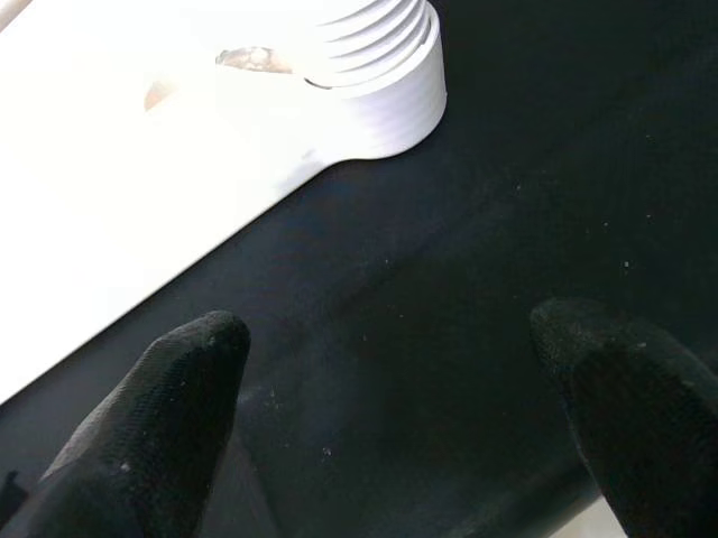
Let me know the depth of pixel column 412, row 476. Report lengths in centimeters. ~14.0cm
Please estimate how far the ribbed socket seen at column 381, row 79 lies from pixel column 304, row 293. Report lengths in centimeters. ~8.2cm
